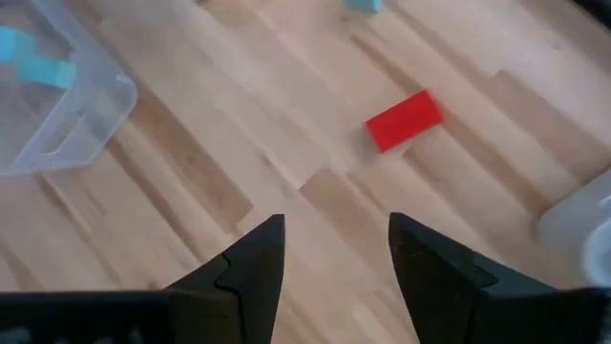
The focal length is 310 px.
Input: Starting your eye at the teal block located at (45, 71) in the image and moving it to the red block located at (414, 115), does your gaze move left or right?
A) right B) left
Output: A) right
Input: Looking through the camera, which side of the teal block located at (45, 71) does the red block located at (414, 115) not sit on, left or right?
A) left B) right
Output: A) left
